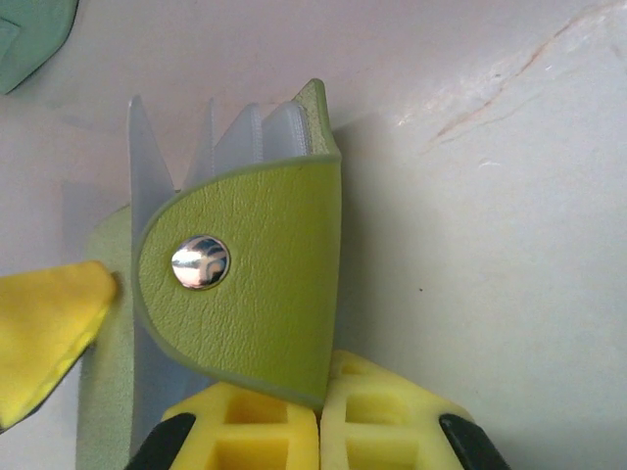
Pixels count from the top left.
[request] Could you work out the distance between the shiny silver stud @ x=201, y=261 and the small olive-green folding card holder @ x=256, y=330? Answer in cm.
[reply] 1.6 cm
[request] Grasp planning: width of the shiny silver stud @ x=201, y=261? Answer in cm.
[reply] 1.1 cm
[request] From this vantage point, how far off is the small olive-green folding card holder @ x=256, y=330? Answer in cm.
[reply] 7.0 cm
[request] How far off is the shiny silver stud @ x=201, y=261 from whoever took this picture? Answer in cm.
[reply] 7.1 cm
